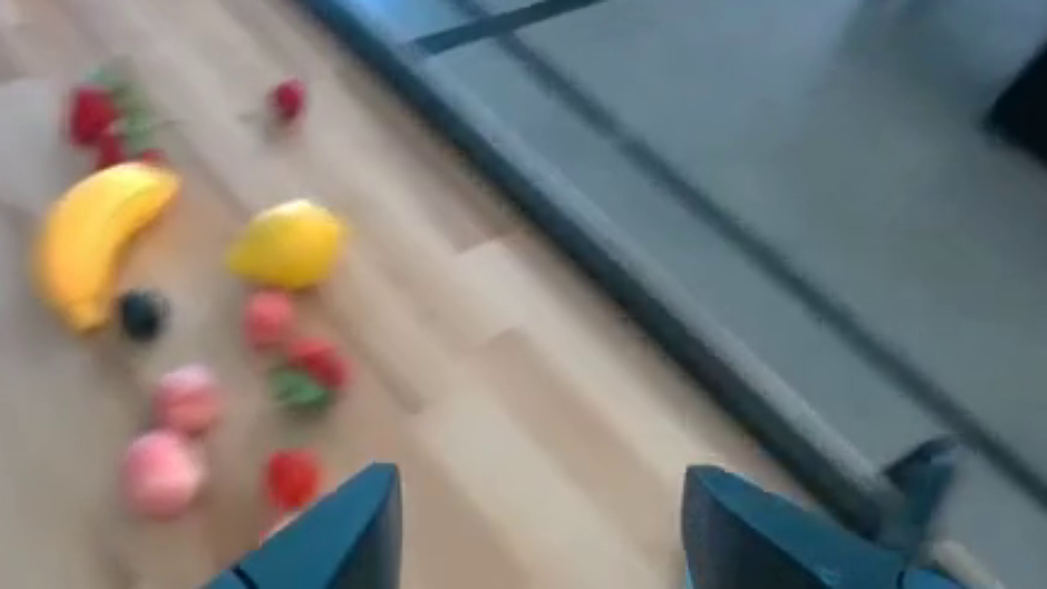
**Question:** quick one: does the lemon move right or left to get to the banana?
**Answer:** left

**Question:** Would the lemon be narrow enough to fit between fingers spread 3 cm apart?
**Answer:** no

